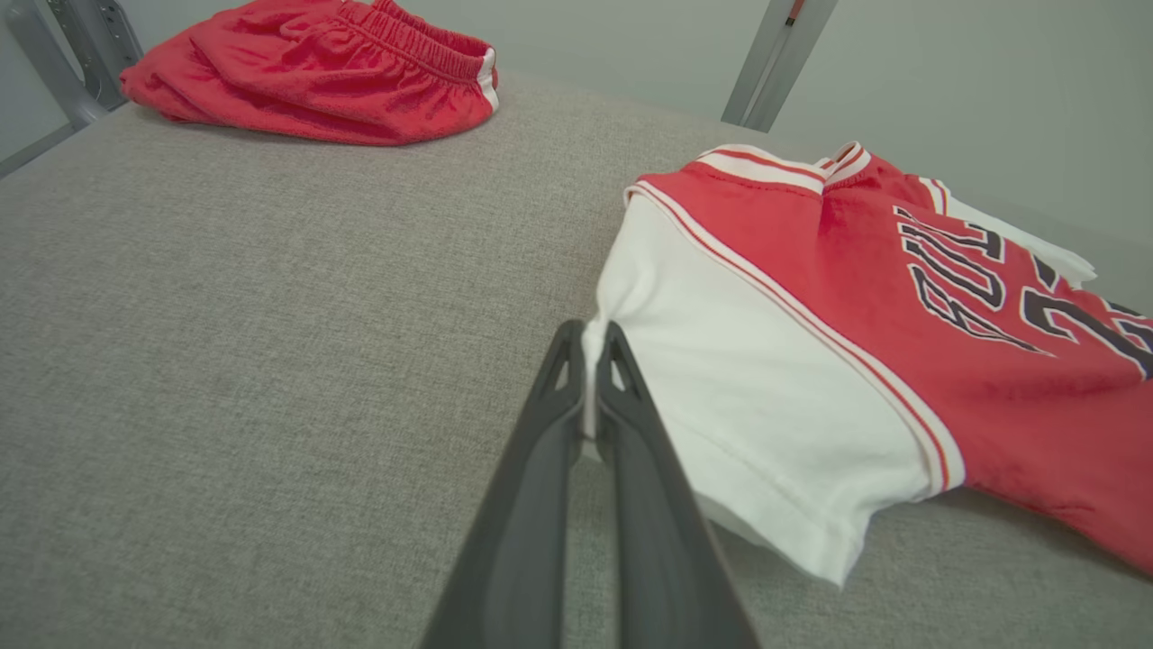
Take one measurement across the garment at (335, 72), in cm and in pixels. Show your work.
True size: about 22.3 cm
Opposite edges: (123, 72), (495, 72)
Size in pixels = 495 - 123 = 372 px
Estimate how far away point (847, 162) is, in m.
0.291
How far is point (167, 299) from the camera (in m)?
0.175
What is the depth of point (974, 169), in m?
0.671
